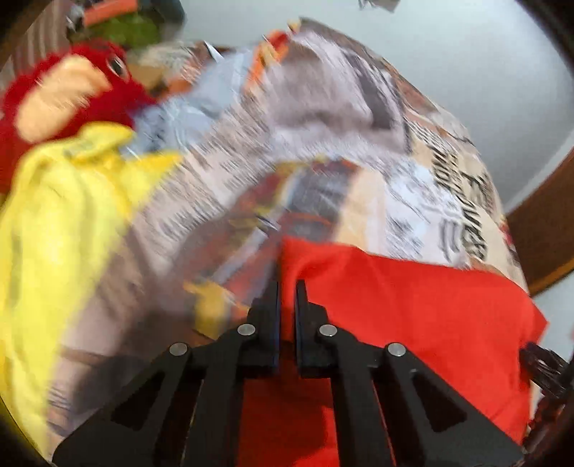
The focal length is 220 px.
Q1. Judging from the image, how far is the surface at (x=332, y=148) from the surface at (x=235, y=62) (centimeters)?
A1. It's about 19.9 centimeters.

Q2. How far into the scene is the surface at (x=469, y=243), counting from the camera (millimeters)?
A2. Around 214 millimeters.

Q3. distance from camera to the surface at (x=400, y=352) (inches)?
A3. It's roughly 2.4 inches from the lens.

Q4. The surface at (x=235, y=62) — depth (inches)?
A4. Close to 9.8 inches.

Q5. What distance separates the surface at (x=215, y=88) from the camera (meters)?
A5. I'd estimate 0.234 meters.

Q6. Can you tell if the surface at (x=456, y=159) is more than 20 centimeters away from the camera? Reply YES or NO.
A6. YES

